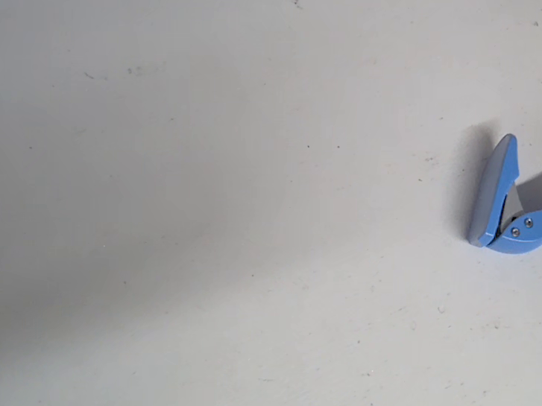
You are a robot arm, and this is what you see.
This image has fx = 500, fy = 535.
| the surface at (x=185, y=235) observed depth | 247 millimetres. |
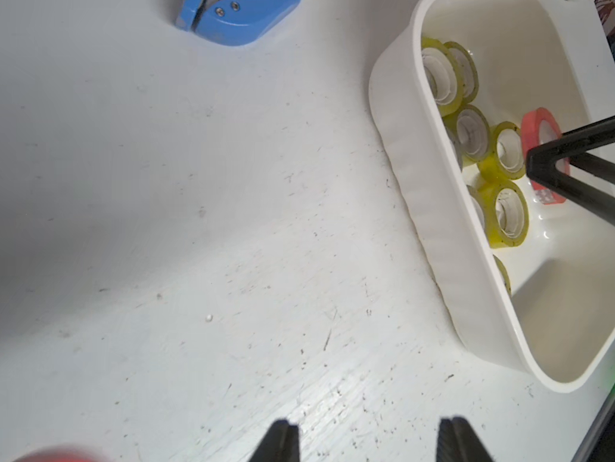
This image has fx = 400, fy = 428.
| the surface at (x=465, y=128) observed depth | 282 millimetres. |
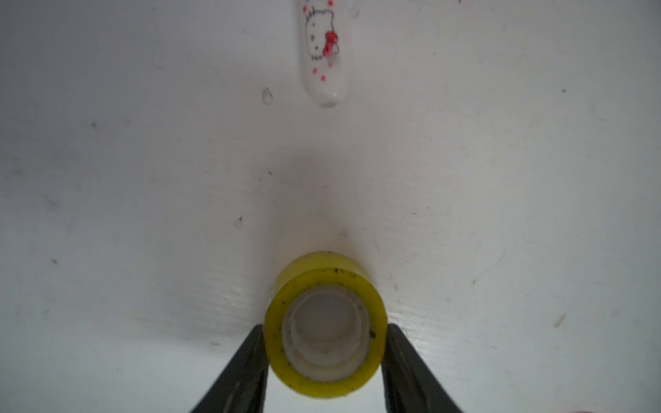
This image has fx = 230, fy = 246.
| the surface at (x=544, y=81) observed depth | 96 millimetres. |
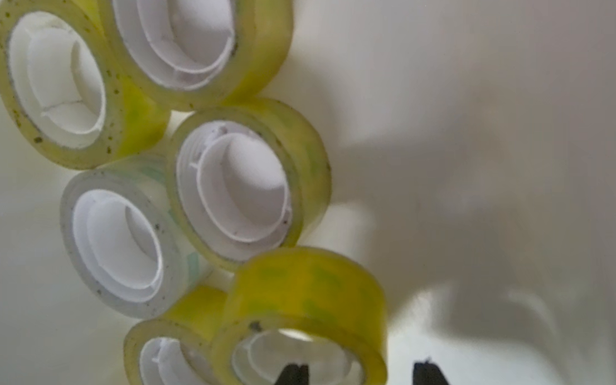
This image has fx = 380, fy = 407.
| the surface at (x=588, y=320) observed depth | 88 millimetres. |
